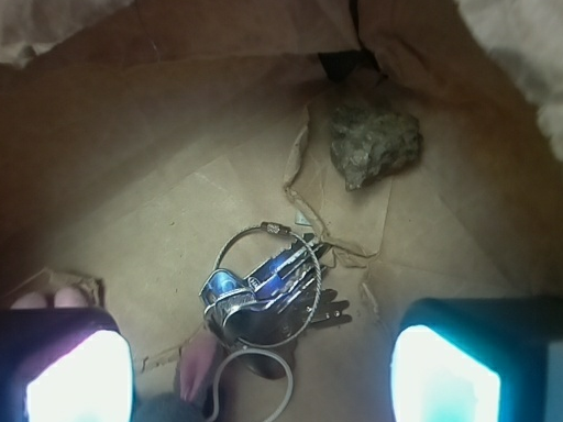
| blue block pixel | no blue block in this image |
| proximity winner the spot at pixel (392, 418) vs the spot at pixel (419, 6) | the spot at pixel (419, 6) |
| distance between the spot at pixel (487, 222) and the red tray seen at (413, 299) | red tray not visible |
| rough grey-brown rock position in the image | (375, 142) |
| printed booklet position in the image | printed booklet not found |
